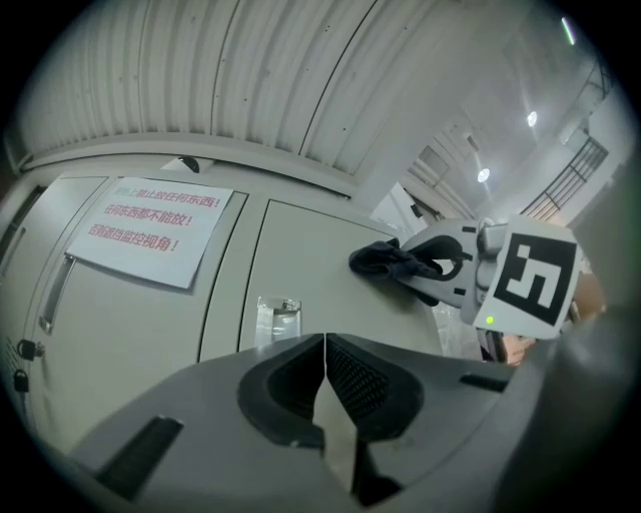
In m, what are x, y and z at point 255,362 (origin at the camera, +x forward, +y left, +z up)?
(0.061, 0.032, -0.051)

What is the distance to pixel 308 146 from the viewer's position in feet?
3.323

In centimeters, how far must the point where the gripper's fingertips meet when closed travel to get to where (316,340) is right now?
1.6

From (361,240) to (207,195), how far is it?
0.771ft

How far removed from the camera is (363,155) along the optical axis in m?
1.059

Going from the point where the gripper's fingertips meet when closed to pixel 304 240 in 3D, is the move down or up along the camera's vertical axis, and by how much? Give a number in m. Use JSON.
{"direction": "up", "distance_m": 0.074}

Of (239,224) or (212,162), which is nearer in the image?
(239,224)

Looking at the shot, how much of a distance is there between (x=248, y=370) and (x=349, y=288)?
0.145m

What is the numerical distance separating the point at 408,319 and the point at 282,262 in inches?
7.46

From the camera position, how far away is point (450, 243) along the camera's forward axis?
139 millimetres

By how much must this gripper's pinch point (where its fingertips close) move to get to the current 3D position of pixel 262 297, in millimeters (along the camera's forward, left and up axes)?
(27, 64, 15)

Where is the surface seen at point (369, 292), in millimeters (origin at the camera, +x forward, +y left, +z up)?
(190, -62, -47)

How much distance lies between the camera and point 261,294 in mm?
138

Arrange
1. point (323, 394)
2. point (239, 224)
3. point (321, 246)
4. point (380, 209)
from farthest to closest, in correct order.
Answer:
point (380, 209) > point (321, 246) > point (239, 224) > point (323, 394)

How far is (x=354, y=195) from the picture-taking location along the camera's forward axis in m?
1.164

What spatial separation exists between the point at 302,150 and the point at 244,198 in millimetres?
1119

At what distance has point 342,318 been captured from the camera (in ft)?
0.515

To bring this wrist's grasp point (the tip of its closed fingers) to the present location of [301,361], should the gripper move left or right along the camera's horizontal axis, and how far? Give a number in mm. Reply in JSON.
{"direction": "left", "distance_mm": 20}

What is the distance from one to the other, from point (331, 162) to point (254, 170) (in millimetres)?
605

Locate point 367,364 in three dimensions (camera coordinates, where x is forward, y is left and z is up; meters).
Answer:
(0.063, -0.022, -0.052)

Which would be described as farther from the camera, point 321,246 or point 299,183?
point 299,183

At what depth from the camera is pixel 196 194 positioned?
0.162 metres

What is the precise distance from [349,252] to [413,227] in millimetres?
1599

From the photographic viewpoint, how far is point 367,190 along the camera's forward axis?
1.075m

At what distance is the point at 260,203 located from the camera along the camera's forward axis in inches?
7.79

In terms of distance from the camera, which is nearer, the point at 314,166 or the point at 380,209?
the point at 314,166

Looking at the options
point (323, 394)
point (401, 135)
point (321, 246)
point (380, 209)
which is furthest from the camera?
point (380, 209)
